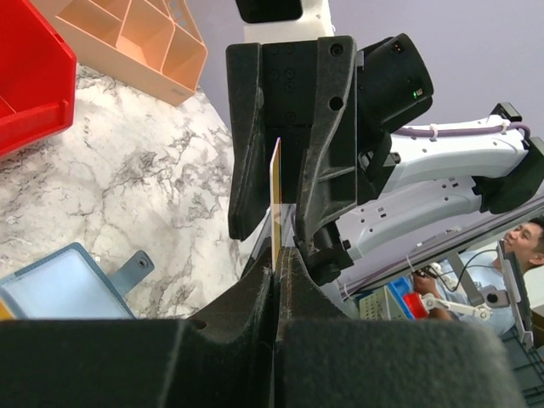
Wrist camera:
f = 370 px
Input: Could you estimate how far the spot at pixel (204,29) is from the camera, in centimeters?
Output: about 74.1cm
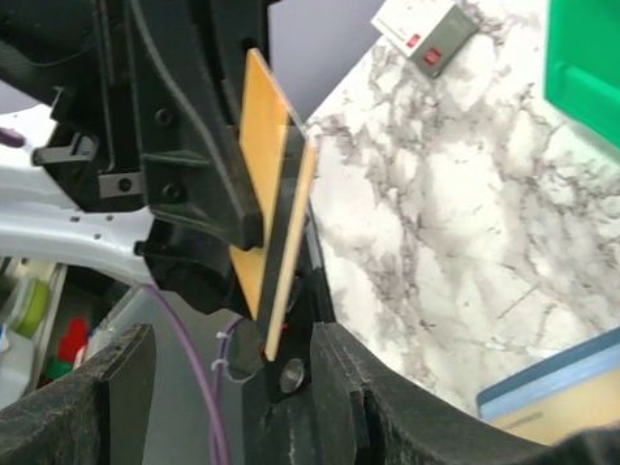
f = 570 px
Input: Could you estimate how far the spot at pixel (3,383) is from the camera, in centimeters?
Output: about 196.5cm
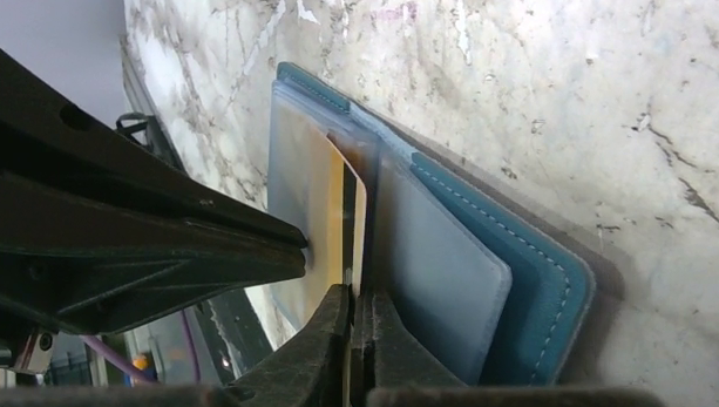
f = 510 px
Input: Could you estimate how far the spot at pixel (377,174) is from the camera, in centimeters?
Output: about 14.7cm
